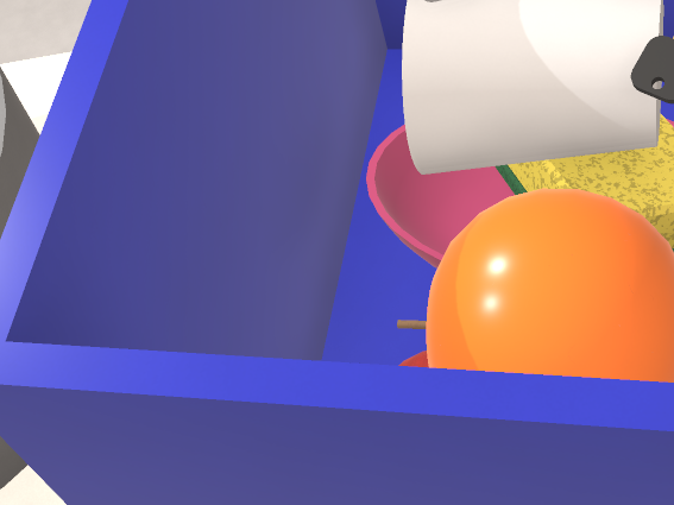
what is the distance from camera to pixel (321,46) minus the distance to the cup seen at (527,71)
Measure in cm.
Answer:
Close to 9.9 centimeters.
I'd like the distance from the camera to pixel (275,155). Measure in cm.
Answer:
I'd estimate 44.3 centimeters.
Estimate the camera's range to pixel (597,83). Measure in cm.
Answer:
Estimated at 39.1 centimeters.
Compute the depth difference, pixel (547,244) minus pixel (111,367). Measure in cm.
Answer:
Pixel (547,244) sits 6.5 centimeters further back.
how far away is pixel (244,102) from the camera in this shot
Measure in cm.
Answer:
I'd estimate 41.1 centimeters.
